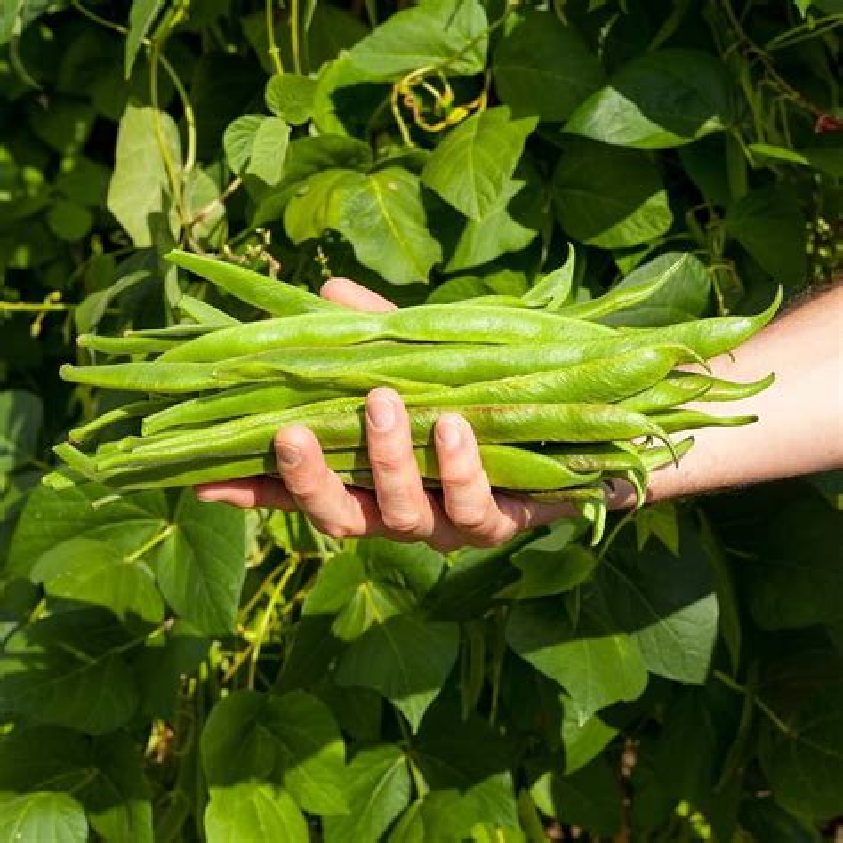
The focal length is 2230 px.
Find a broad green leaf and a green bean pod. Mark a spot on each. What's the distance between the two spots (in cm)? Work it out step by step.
Broad green leaf: at (658, 102), depth ≈ 111.0 cm
Green bean pod: at (418, 420), depth ≈ 92.0 cm
Gap across the image ≈ 19.8 cm
Depth gap = 111.0 − 92.0 = 19.0 cm
Straight-line distance = √(gap across the image² + depth gap²) = √(19.8² + 19.0²) = 27.4 cm
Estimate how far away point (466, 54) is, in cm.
115.9
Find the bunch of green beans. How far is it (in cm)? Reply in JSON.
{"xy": [431, 358], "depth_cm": 92.7}
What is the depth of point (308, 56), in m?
1.223
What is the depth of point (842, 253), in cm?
122.1
